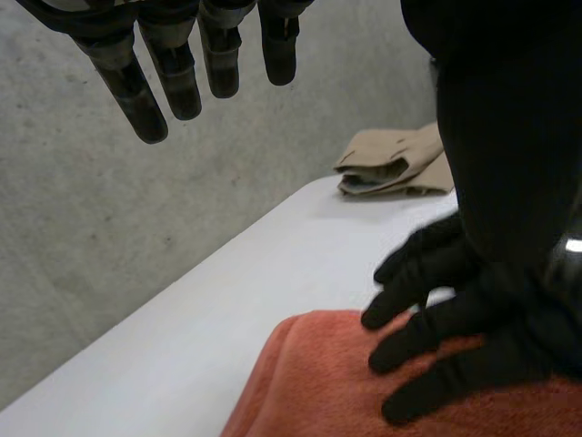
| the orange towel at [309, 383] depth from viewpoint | 235 mm. |
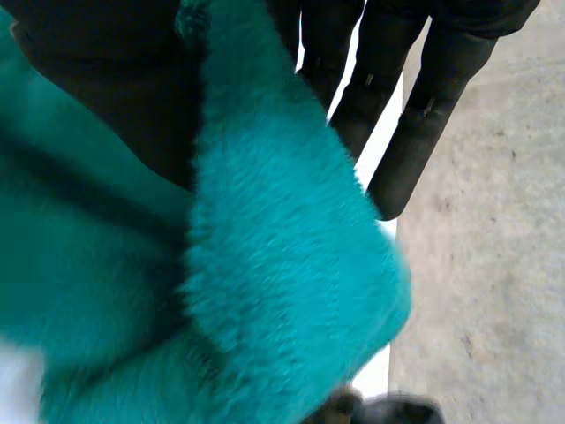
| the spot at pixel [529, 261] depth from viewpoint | 470 mm. |
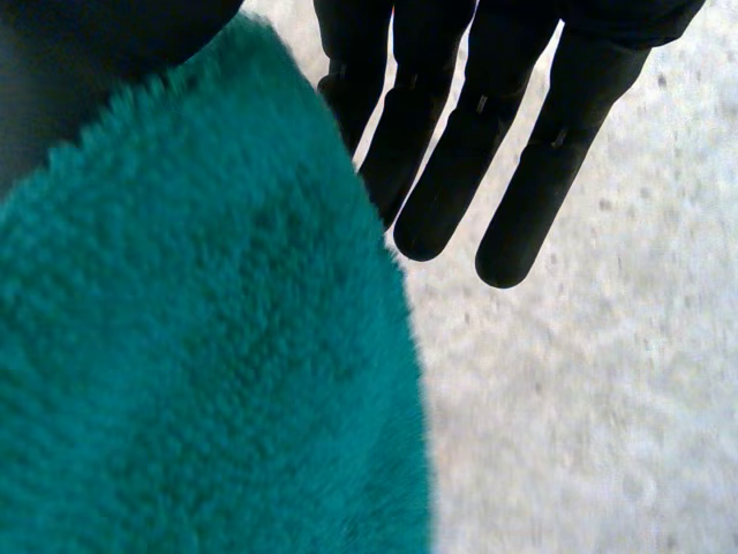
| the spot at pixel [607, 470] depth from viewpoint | 426 mm. |
